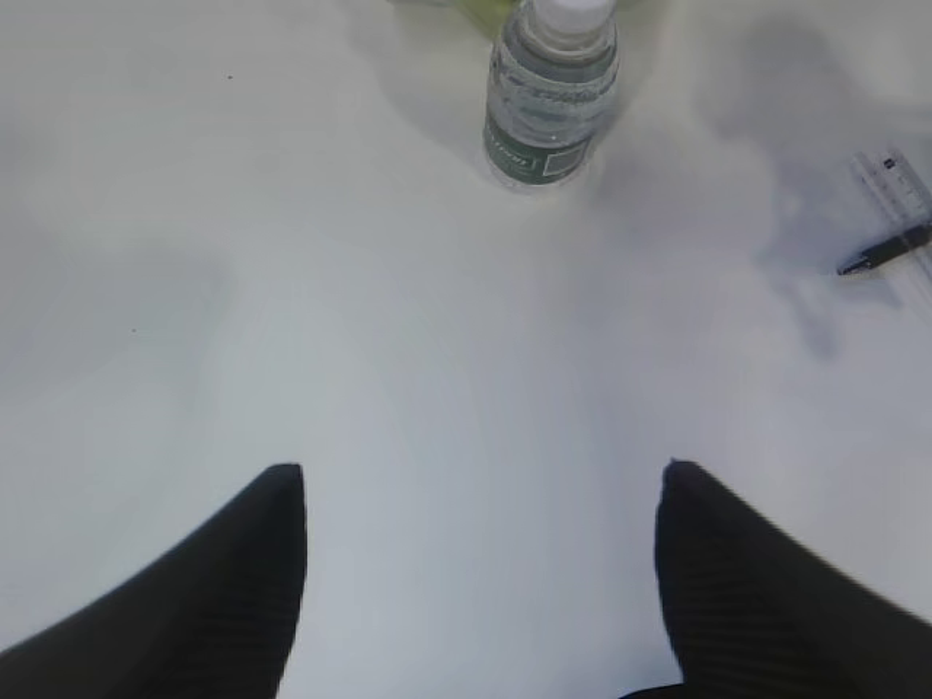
(1) Is 0.56 m more than the distance from the fingertips to the bottle @ (555, 54)? Answer yes or no.
Solution: Yes
(2) Should you shift left or right to be lined up with the black pen?
Solution: Going by the photo, right.
(3) What's the approach distance from the fingertips to the black pen?
Solution: Still 0.312 m.
